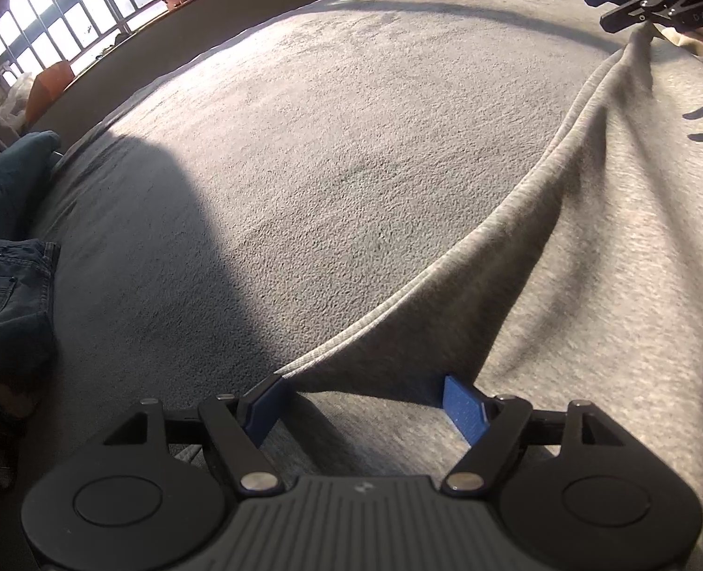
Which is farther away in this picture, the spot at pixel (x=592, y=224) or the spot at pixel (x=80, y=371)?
the spot at pixel (x=80, y=371)

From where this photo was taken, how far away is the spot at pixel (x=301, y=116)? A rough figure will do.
0.29 m

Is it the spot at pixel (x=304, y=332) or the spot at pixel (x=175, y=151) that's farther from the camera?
the spot at pixel (x=175, y=151)

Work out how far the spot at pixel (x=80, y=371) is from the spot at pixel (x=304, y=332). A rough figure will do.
0.21 m

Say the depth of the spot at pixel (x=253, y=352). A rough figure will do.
0.18 m

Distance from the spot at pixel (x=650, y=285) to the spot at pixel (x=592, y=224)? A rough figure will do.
0.05 m

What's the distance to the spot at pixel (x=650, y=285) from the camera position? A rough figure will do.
0.13 m

